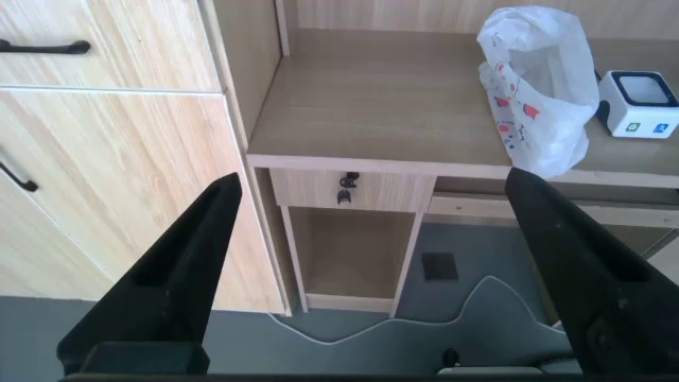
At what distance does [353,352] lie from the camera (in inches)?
36.62

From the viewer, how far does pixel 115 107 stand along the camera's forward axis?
47.1 centimetres

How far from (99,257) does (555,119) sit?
0.89 m

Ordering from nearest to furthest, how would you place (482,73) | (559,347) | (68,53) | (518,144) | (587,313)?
(587,313)
(68,53)
(518,144)
(482,73)
(559,347)

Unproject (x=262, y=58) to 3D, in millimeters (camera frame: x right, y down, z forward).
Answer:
(-124, -233, 587)

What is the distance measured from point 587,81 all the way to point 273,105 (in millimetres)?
493

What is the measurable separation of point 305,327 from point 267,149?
2.017 feet

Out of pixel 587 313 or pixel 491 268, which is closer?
pixel 587 313

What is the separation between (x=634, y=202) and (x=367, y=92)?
1.618 feet

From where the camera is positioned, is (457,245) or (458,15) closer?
(458,15)

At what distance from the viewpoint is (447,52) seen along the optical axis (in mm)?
718

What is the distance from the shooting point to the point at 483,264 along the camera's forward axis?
107.9 cm

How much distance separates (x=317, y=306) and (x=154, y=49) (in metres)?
0.76

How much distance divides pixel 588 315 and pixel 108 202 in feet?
2.31

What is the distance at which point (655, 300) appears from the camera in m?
0.07

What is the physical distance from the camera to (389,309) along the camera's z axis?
0.96m

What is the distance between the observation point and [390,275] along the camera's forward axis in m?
0.95

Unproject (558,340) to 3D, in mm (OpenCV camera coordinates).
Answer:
(606, 389, 947)

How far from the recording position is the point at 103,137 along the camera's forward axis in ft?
1.67

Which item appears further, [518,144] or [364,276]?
[364,276]

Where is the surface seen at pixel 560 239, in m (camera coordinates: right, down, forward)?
(0.064, 0.012, 0.099)

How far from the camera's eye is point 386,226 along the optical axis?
41.15 inches

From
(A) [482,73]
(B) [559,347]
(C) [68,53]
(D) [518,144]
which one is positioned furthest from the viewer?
(B) [559,347]
